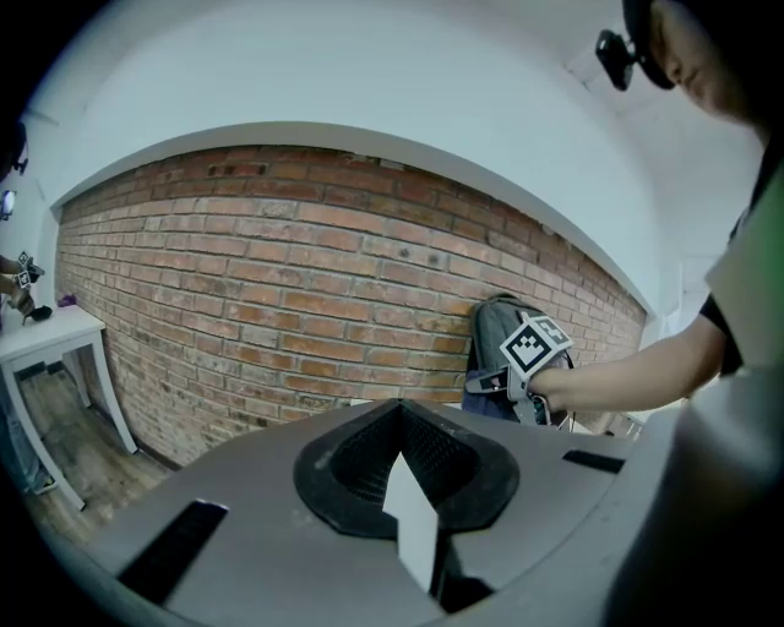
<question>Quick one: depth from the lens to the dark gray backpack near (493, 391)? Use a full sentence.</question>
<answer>From the viewpoint of this photo, the dark gray backpack near (493, 391) is 27.7 centimeters away.</answer>
